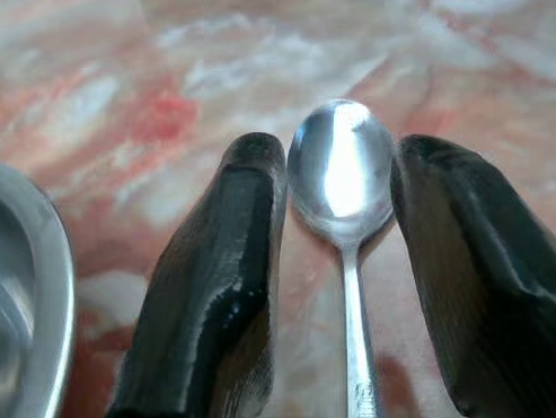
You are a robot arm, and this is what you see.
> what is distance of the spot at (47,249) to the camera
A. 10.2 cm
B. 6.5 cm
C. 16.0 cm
A
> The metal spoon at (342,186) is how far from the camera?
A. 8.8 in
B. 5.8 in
B
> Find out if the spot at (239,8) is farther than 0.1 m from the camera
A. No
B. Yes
B
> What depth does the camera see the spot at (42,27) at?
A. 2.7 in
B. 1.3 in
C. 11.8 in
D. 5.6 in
C
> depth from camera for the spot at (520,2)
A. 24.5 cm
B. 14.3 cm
A
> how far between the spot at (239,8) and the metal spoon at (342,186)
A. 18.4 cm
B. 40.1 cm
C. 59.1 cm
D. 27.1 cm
A
